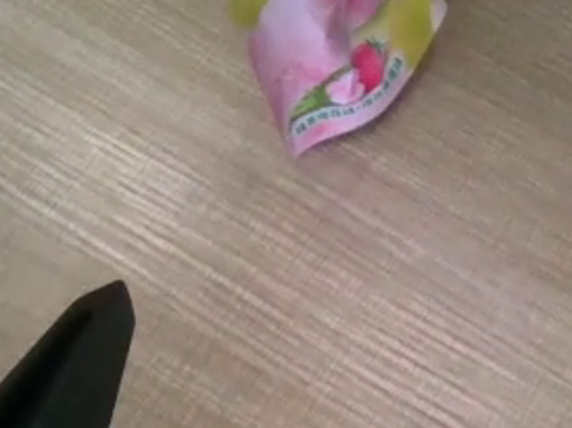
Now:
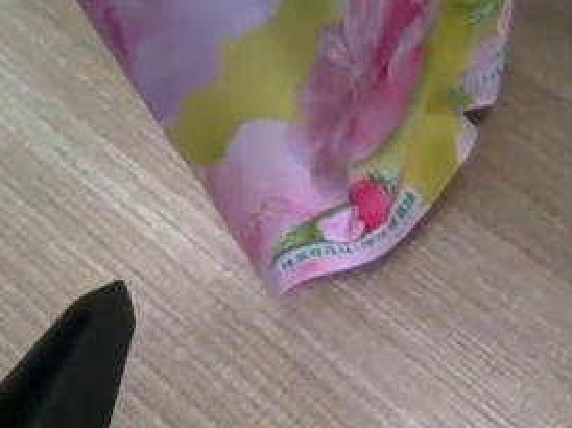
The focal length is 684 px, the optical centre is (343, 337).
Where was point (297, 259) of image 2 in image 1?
[308, 123]
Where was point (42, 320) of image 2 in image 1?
[94, 197]
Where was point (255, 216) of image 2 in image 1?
[278, 80]
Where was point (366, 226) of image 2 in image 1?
[365, 87]
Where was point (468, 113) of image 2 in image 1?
out of view
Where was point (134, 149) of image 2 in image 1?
[146, 46]
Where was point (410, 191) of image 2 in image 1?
[397, 56]
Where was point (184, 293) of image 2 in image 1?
[212, 165]
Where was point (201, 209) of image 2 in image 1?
[215, 93]
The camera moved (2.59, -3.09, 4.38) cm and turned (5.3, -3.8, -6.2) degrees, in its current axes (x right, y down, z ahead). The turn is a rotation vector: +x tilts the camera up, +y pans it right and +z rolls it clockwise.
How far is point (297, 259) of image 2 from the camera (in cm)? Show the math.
Match in image 1: (308, 123)
Lens distortion: small
With the camera's turn undone = (308, 123) rotated by (-5.3, 3.8, 6.2) degrees = (373, 191)
Disparity in x = 373 − 297 = 76 px
Pixels from centre = 373 − 343 = 30 px
Depth = (focal length × move right − pixels from centre × move ahead) ÷ disparity = (684 × 2.59 − 30 × 4.38) ÷ 76 = (1771.56 − 131.4) ÷ 76 = 1640.16 ÷ 76 = 21.6 cm
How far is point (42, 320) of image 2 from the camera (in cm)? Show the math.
Match in image 1: (94, 197)
Lens distortion: small
With the camera's turn undone = (94, 197) rotated by (-5.3, 3.8, 6.2) degrees = (160, 241)
Disparity in x = 160 − 42 = 118 px
Pixels from centre = 160 − 343 = -183 px
Depth = (focal length × move right − pixels from centre × move ahead) ÷ disparity = (684 × 2.59 − (-183) × 4.38) ÷ 118 = (1771.56 − (-801.54)) ÷ 118 = 2573.1 ÷ 118 = 21.8 cm
